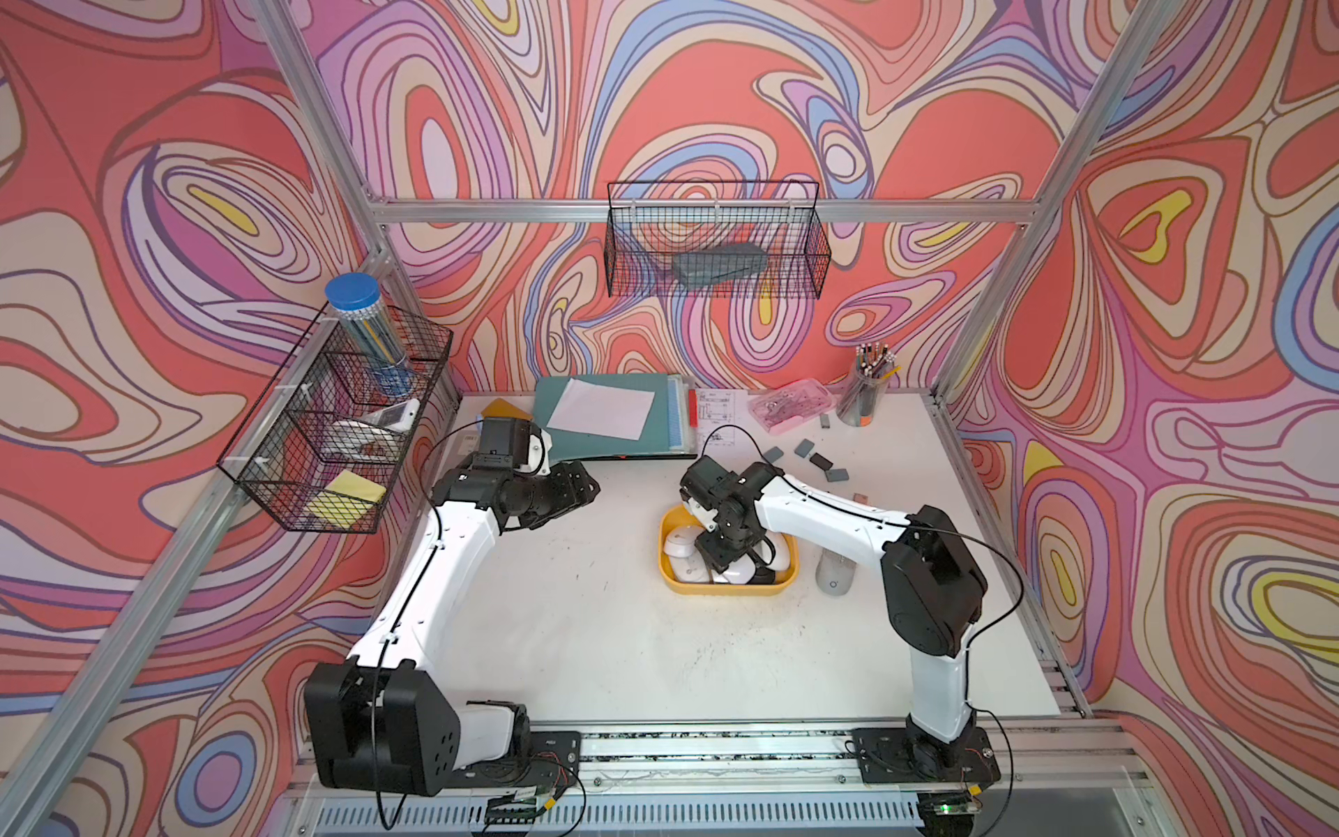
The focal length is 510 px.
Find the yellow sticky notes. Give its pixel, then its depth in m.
(349, 497), 0.640 m
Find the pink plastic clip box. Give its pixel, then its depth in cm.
(779, 409), 118.9 cm
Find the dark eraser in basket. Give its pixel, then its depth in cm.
(694, 268), 90.4 cm
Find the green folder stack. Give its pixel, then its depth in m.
(669, 429), 1.124 m
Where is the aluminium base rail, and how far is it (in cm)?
(635, 781), 73.5 cm
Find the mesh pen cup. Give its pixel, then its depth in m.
(858, 405), 1.145 m
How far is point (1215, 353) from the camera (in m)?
0.630
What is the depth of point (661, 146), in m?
0.859
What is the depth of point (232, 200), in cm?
64.6
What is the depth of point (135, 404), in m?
0.529
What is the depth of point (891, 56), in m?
0.766
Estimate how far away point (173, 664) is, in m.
0.570
